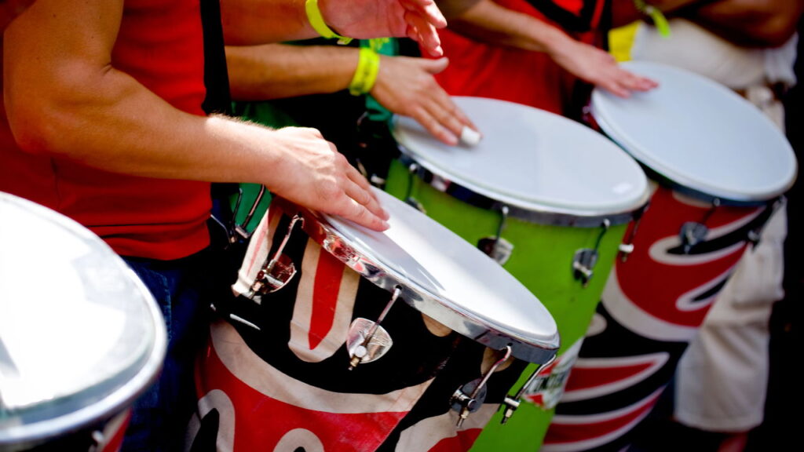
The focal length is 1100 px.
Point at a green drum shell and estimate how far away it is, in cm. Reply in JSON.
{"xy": [535, 273], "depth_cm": 154.7}
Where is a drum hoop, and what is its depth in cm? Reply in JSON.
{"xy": [416, 291], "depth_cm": 116.2}
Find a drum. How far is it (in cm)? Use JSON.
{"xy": [528, 222], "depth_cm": 151.1}
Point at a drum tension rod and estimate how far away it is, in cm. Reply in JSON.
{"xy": [373, 330], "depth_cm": 119.4}
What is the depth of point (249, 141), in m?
1.226
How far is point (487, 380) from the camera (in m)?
1.256
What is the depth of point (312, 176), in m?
1.232
